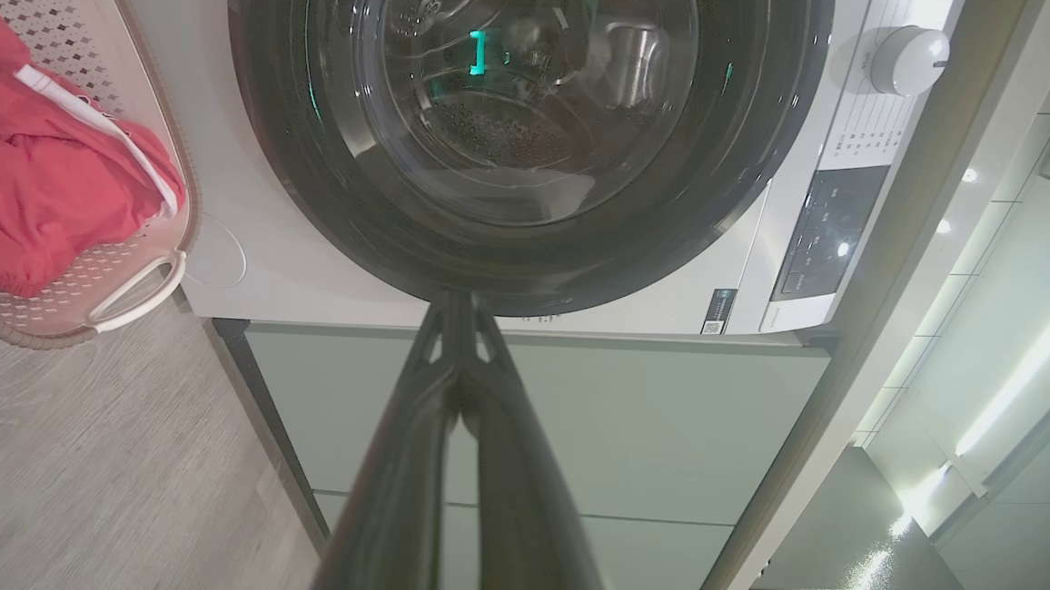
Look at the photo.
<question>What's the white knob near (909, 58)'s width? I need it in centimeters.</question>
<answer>My estimate is 6cm.</answer>
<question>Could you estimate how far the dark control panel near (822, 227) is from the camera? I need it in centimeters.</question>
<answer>Around 46cm.</answer>
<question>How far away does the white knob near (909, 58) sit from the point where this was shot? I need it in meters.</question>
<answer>It's roughly 0.36m from the lens.</answer>
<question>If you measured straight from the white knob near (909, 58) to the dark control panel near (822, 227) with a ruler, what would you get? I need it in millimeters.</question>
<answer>Estimated: 170mm.</answer>
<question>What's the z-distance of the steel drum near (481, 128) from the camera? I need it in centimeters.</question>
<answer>47cm or so.</answer>
